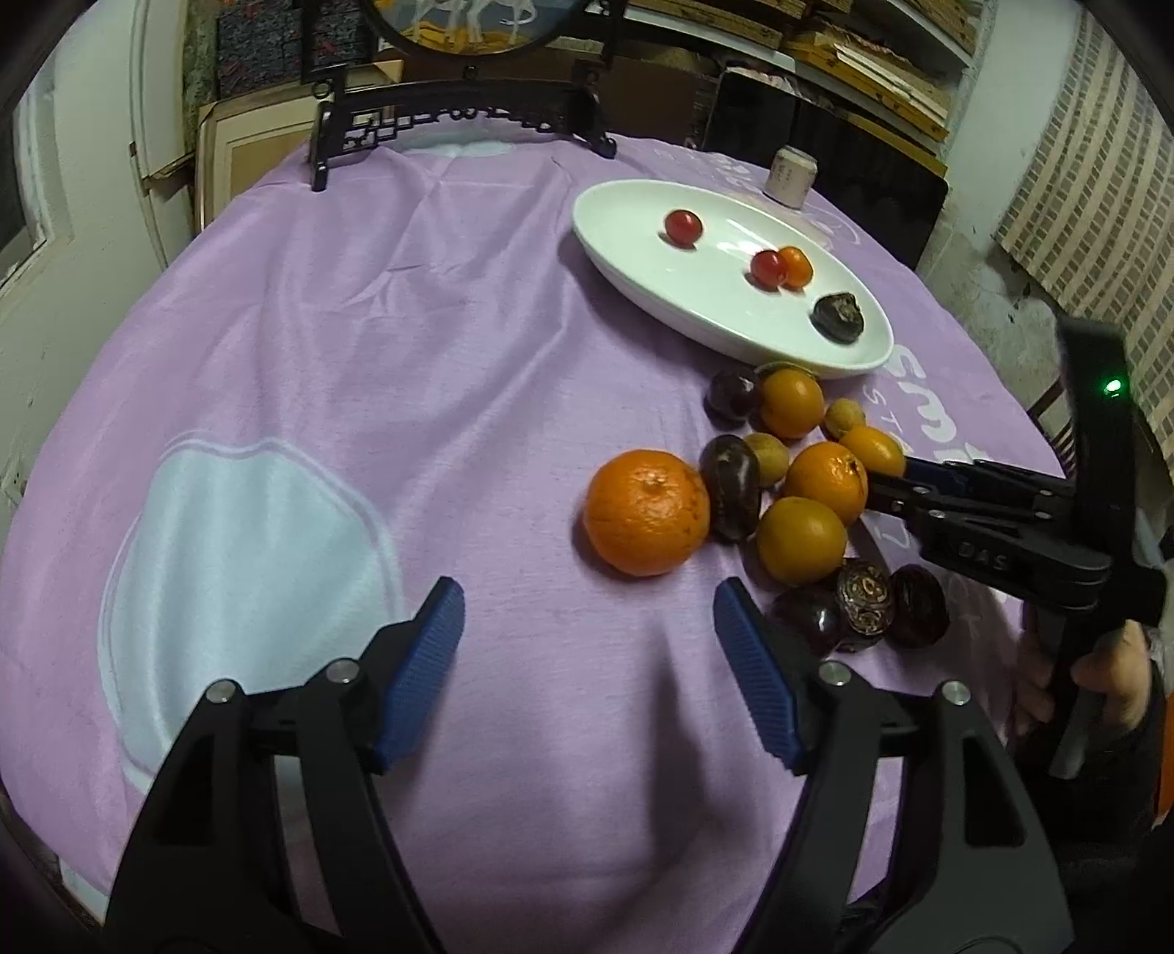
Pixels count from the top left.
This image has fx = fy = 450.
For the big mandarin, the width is 0.05 meters.
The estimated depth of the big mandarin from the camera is 0.14 meters.
